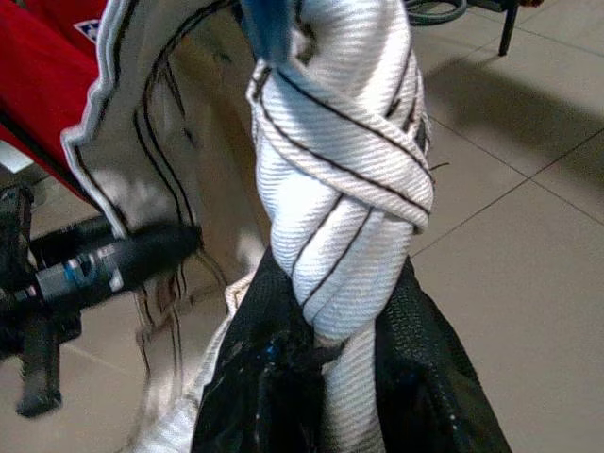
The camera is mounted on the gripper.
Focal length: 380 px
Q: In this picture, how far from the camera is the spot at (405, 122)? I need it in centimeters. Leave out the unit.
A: 6.0
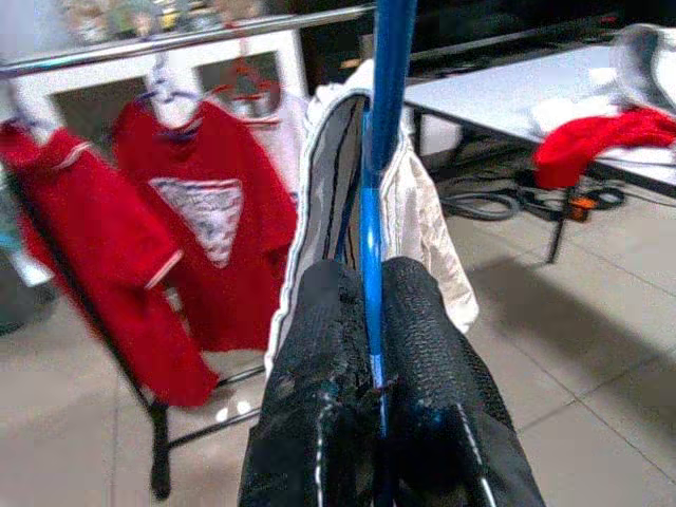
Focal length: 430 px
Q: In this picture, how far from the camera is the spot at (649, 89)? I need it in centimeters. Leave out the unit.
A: 60.3
